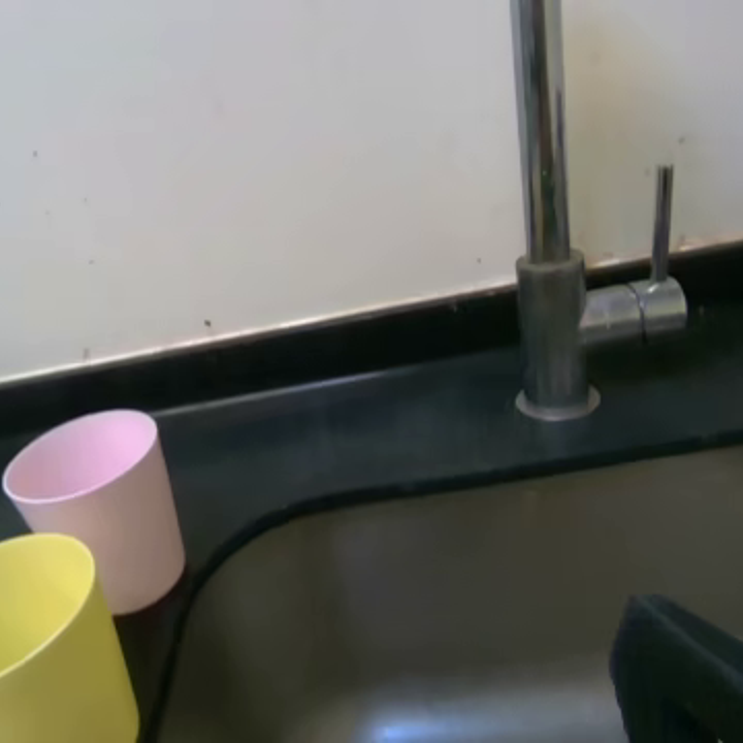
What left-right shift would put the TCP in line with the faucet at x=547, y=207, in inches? 5.2in right
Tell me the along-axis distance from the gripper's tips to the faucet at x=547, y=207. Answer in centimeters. approximately 28.8cm
